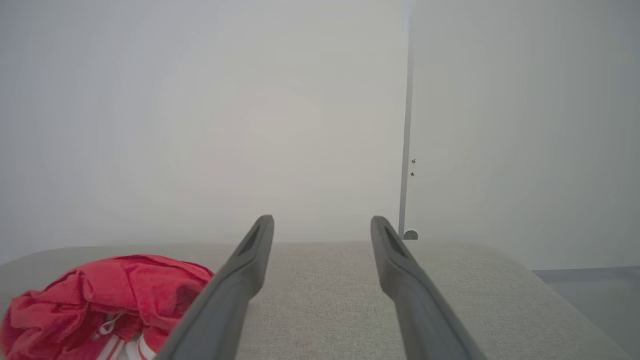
- camera range to point (487, 182) (cm): 71.3
- distance from camera to point (544, 149) (cm): 67.5
- point (102, 340) distance to camera (cm): 23.9
- point (504, 107) observed depth (cm): 64.7
- line length point (102, 340) to point (497, 12) (cm): 92.8
- point (119, 62) camera distance (cm): 57.5
